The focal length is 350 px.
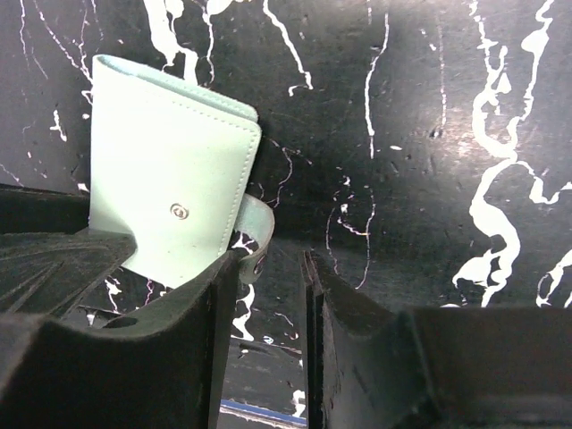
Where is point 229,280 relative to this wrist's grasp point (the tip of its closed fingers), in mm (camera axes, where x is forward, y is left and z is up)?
(-23, 12, -6)

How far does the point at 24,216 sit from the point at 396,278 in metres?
0.188

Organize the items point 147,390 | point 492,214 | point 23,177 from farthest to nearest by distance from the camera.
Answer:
point 23,177 → point 492,214 → point 147,390

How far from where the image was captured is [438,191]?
0.498 feet

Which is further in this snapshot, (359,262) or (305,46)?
(359,262)

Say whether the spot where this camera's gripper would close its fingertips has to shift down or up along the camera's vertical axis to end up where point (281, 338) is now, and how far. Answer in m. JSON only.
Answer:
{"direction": "down", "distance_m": 0.058}

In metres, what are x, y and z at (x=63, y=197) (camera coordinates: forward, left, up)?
(0.183, 0.117, 0.011)

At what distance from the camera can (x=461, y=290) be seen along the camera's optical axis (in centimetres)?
17.2

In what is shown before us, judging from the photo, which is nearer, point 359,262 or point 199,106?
point 199,106

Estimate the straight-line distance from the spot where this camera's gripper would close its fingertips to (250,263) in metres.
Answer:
0.027

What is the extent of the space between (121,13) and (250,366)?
0.709 feet

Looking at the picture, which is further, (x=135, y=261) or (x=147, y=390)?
(x=135, y=261)

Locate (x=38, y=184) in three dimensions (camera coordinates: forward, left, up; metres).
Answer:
(0.204, 0.146, 0.020)

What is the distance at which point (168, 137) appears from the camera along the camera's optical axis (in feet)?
0.491

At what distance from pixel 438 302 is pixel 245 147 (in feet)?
0.405

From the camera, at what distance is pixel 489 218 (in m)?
0.152

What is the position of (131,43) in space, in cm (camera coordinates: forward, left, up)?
(15.2, 6.8, 7.6)

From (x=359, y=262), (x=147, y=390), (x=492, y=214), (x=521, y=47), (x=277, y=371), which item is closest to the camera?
(x=147, y=390)

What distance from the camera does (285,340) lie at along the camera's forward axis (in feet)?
0.718

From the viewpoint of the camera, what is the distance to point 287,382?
0.241 m

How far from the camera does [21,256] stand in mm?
133

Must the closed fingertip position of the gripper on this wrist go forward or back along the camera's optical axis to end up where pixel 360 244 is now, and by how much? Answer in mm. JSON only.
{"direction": "forward", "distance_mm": 24}

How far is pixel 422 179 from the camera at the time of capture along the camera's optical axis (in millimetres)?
151

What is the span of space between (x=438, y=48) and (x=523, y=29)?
0.088 feet

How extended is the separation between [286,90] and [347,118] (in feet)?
0.091

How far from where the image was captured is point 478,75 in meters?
0.128
